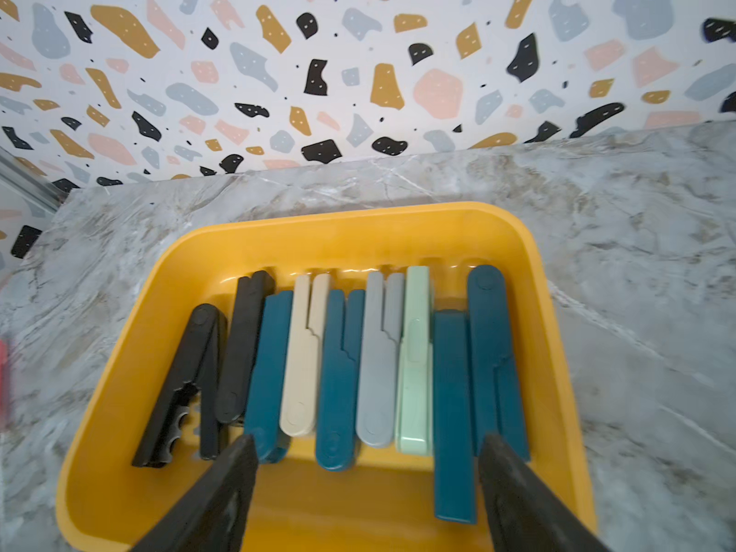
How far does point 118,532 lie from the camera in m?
0.202

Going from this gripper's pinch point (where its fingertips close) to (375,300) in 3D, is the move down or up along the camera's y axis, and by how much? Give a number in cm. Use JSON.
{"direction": "up", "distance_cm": 2.9}

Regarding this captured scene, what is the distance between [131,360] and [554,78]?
19.52 inches

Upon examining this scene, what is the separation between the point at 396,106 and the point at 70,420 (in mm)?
493

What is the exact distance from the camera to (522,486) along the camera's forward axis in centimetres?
7.1

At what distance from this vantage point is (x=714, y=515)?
0.194 m

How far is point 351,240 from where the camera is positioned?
0.995ft

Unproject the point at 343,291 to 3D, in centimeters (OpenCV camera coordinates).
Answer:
(-2.3, 1.4, 29.4)

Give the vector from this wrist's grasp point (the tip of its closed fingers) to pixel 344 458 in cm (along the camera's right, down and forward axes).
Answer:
(-1.8, 7.4, 13.1)

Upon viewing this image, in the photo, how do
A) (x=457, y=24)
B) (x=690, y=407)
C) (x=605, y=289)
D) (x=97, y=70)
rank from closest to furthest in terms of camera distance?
(x=690, y=407) → (x=605, y=289) → (x=457, y=24) → (x=97, y=70)

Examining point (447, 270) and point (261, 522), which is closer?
point (261, 522)

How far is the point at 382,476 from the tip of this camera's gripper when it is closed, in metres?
0.174

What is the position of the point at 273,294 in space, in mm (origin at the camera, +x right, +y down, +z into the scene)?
(-102, 18, 332)

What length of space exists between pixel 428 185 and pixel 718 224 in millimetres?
269

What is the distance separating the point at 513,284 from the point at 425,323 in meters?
0.079

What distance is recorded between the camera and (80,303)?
0.413 m

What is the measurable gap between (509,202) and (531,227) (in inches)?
1.46

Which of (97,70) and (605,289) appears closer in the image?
(605,289)

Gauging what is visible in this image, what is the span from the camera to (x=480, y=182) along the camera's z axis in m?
0.359

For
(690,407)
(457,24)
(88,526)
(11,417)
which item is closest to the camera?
(88,526)

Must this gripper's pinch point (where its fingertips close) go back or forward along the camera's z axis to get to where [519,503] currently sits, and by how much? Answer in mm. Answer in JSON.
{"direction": "back", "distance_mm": 23}

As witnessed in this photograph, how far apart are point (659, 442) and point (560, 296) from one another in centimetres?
11.5

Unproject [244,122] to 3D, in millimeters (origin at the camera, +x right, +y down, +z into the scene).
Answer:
(-167, -194, 419)

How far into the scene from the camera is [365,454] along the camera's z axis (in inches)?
9.83

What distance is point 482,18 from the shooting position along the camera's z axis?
29.9cm

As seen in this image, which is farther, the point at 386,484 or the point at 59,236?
the point at 59,236

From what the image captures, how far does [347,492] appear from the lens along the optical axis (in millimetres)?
240
